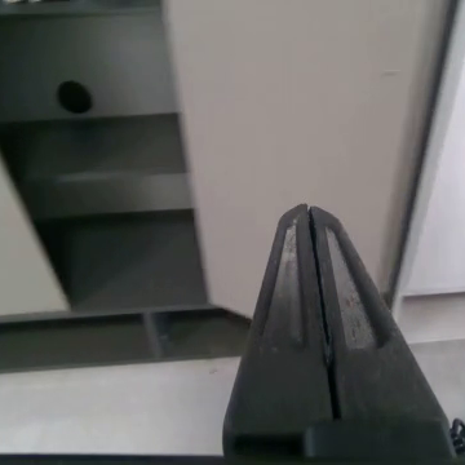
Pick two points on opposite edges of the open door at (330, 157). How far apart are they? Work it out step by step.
True size ≈ 21.2 cm
Edge pixels: (187, 157), (415, 157)
Apparent size = 415 - 187 = 228 px
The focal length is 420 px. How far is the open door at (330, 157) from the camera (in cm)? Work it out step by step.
Depth = focal length * true size / apparent size = 420 * 21.2 / 228 = 39.1 cm
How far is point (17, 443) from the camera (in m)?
0.491
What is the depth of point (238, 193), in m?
0.413
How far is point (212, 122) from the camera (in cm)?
36.5
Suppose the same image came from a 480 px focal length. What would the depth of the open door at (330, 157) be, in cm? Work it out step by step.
Depth = focal length * true size / apparent size = 480 * 21.2 / 228 = 44.6 cm
